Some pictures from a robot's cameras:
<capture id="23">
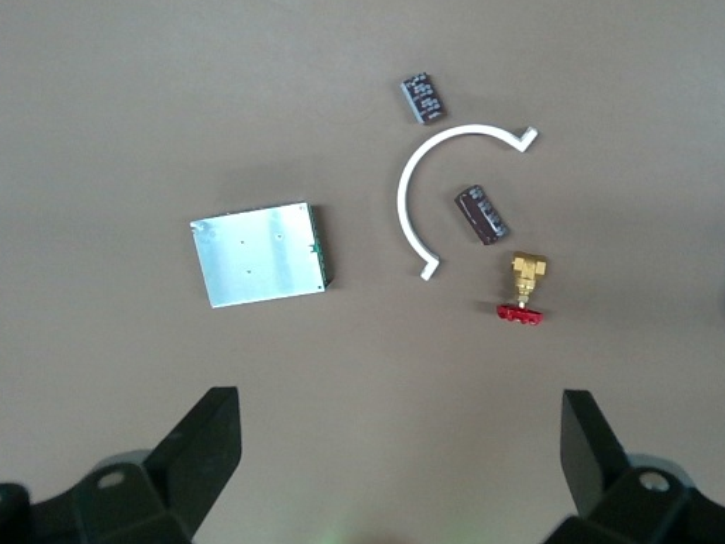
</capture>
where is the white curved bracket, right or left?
right
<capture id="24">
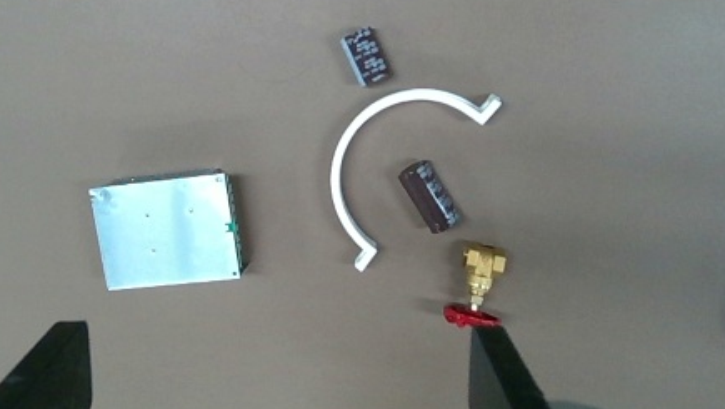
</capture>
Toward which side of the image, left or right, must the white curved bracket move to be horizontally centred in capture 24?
left
